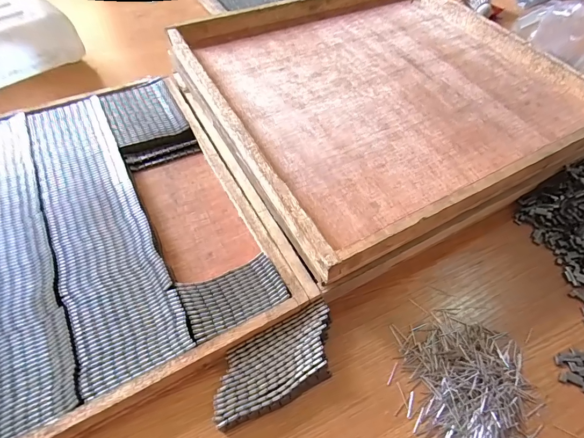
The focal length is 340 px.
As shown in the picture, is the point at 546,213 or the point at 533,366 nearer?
the point at 533,366

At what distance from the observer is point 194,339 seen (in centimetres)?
27.2

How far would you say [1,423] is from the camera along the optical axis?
245 mm

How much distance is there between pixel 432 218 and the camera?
263 mm

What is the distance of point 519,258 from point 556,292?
4.6 centimetres

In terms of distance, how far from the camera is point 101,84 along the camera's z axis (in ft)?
1.898

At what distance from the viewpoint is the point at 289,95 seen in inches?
15.71

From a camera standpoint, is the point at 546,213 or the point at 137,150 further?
the point at 137,150

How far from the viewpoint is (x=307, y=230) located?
258 mm

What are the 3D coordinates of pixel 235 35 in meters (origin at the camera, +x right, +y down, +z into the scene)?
(-0.074, -0.246, 0.484)

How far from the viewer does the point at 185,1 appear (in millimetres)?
726

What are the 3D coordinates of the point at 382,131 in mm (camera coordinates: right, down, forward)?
(98, -92, 358)

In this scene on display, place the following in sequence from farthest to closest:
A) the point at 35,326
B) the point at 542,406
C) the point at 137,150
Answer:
the point at 137,150 → the point at 35,326 → the point at 542,406

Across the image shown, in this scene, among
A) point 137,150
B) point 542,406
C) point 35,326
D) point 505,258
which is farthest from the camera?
point 137,150

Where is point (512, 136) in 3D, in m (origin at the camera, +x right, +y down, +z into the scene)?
(0.236, -0.088, 0.345)

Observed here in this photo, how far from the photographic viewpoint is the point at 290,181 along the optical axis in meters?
0.317

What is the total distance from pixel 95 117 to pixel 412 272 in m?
0.415

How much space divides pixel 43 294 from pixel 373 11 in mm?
561

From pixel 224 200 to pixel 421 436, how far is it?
0.291 m

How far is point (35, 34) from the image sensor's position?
503 millimetres

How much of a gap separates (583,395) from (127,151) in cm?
51.3

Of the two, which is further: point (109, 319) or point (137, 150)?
point (137, 150)

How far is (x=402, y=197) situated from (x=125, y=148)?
320mm
